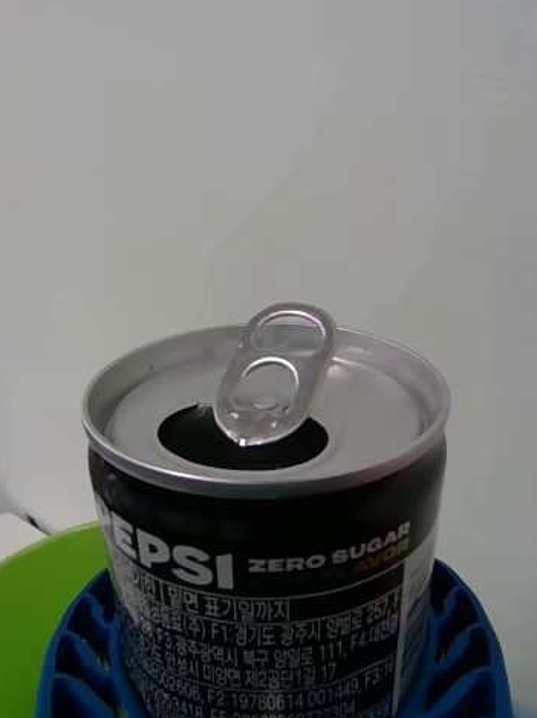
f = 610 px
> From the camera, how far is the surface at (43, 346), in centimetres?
Close to 46 centimetres.
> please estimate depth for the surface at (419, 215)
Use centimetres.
22 centimetres or so.
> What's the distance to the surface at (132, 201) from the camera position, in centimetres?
Around 31 centimetres.
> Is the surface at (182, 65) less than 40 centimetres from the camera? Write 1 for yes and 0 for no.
1
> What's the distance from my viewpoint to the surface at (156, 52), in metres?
It's 0.26 metres away.
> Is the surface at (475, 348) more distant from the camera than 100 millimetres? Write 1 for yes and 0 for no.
1
